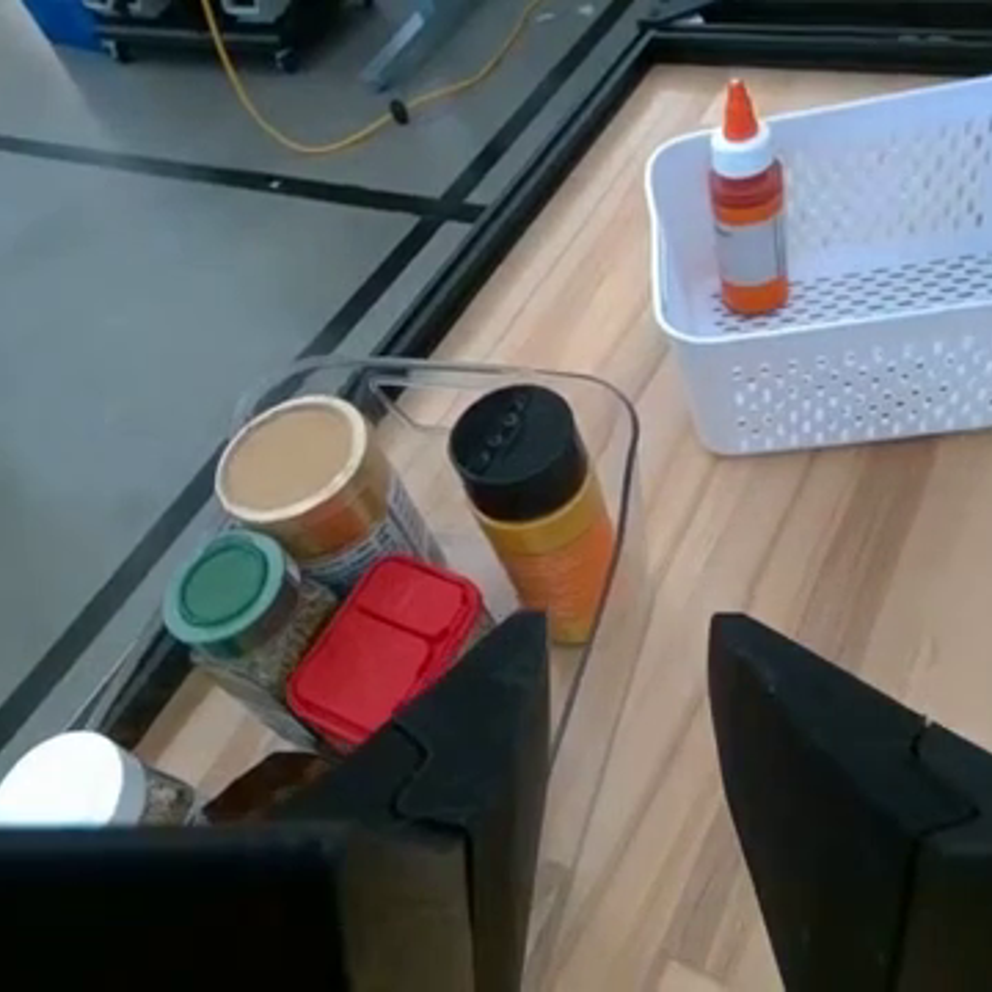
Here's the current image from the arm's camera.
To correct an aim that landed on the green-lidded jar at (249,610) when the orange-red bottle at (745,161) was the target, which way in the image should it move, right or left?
Right.
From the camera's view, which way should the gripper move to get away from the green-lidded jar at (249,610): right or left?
Right.
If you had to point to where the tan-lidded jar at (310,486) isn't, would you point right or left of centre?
Right.
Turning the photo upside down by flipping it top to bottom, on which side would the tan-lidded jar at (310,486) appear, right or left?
Left.
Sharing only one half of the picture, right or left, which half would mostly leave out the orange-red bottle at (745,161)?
Left.
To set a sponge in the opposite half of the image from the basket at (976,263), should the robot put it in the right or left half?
Left.
